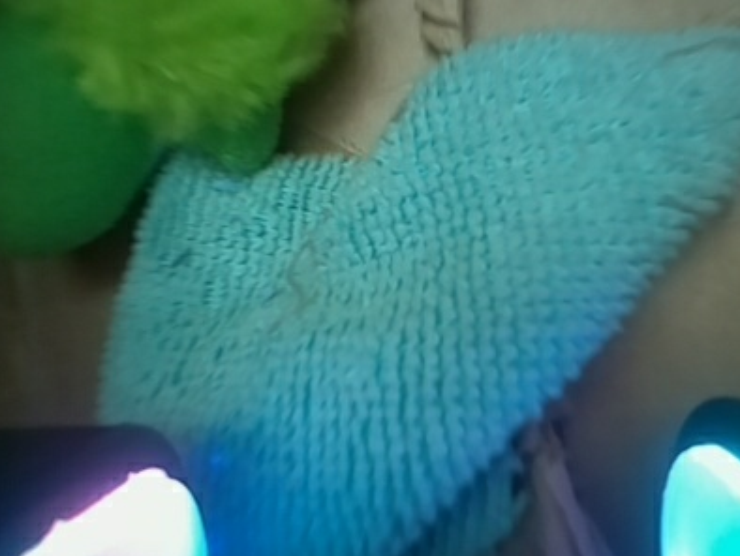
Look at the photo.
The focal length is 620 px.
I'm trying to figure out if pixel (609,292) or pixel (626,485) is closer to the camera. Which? pixel (609,292)
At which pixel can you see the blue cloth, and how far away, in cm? (429,293), 8.5 cm
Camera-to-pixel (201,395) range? around 9.6 cm
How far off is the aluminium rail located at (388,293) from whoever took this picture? can't see any aluminium rail
